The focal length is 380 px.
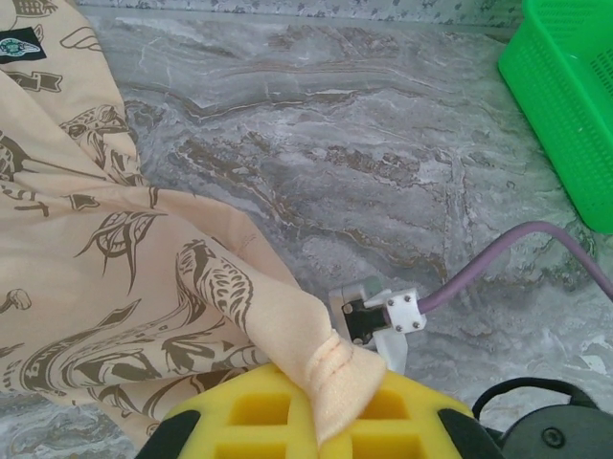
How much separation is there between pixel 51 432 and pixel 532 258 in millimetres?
511

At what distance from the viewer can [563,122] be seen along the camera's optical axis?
1.576 ft

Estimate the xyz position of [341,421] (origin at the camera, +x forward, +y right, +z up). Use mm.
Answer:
(60, 5, -31)

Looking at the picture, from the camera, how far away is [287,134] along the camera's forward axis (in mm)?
421

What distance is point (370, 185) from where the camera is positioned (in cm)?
42.9

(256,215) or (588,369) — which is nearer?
(256,215)

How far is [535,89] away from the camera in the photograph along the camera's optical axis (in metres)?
0.508

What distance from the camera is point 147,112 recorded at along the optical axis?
380mm

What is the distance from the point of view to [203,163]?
0.378 m

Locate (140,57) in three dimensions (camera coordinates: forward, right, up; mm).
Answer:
(401, -184, 186)

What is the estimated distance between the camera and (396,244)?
41.0 cm

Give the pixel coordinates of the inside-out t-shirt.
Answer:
(115, 277)

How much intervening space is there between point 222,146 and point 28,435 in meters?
0.287

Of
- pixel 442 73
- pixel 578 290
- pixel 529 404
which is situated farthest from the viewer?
pixel 442 73

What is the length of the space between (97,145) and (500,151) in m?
0.487

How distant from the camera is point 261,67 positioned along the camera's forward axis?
44.3 cm

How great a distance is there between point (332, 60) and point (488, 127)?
0.236 metres

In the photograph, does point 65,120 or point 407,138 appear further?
point 407,138
